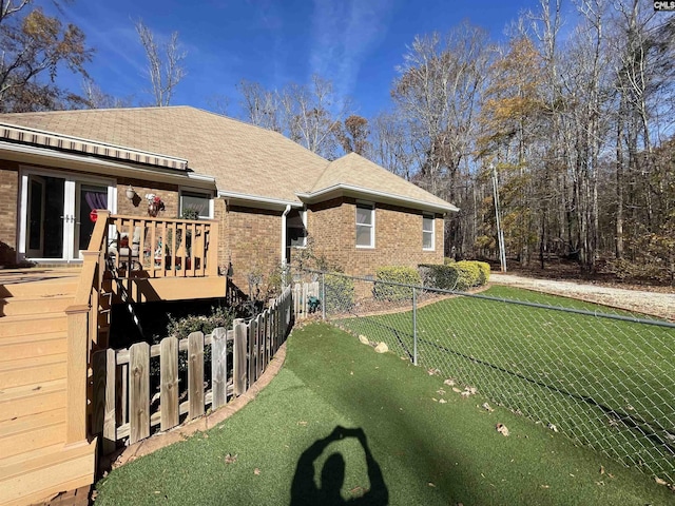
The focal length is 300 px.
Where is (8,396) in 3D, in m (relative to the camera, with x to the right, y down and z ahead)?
(-2.88, 1.26, 2.58)

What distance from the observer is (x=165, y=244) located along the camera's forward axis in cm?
482

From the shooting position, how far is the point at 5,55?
16.8 m

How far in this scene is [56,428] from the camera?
97.6 inches

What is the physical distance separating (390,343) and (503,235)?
64.6ft

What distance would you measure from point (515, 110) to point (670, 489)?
24.1 meters

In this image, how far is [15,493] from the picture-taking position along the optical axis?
209 centimetres

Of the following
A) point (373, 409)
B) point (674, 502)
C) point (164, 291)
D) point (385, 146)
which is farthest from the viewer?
point (385, 146)

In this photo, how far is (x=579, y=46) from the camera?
16.2 metres

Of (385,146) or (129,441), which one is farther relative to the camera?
(385,146)

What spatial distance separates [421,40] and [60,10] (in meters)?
22.4

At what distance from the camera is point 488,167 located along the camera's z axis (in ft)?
73.2

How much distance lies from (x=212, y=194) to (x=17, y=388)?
6.89 metres

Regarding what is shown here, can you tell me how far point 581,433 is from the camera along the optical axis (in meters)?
2.94

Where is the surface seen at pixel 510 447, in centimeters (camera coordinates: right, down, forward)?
(161, 181, 274)

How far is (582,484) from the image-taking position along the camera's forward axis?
2.32 m

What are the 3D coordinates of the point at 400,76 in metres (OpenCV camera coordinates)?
(5.21, -14.68, 24.52)

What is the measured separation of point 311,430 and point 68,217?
287 inches

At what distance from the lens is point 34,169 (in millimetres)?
6234

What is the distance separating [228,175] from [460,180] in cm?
2083

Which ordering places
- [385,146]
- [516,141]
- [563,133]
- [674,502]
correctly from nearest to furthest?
[674,502] → [563,133] → [516,141] → [385,146]

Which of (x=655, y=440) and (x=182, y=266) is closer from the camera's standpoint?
(x=655, y=440)

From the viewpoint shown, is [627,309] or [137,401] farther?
[627,309]
